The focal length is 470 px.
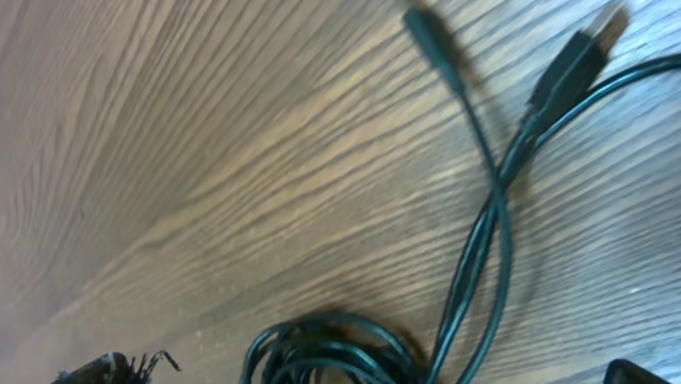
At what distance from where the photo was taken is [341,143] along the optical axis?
234 mm

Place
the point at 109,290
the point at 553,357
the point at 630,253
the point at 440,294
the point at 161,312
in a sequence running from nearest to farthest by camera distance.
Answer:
the point at 630,253, the point at 553,357, the point at 440,294, the point at 161,312, the point at 109,290

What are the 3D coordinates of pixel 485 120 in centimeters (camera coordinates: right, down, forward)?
(5.9, -2.9, 18.8)

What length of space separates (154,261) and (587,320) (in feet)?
0.982

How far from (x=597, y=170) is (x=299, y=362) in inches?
7.19

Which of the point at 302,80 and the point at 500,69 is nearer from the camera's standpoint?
the point at 500,69

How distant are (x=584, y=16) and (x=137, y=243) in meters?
0.336

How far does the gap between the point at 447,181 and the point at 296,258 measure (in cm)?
10.7

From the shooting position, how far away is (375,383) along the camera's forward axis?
0.233 metres

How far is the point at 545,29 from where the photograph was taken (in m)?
0.168

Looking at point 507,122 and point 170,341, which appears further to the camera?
point 170,341

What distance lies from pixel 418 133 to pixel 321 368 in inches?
6.12

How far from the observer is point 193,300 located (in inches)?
13.48

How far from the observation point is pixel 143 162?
0.342 metres

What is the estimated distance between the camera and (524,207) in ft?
0.607

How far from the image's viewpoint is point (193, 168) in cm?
30.9

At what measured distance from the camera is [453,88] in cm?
19.2

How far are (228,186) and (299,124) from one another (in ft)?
0.236

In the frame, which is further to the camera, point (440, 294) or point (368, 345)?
point (368, 345)

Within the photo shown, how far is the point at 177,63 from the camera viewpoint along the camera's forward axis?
0.971 ft

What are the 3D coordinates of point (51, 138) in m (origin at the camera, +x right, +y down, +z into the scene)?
(-0.244, -0.045, 0.419)

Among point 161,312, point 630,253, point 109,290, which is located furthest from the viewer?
point 109,290

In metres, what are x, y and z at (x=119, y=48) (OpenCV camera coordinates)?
(-0.147, -0.095, 0.329)
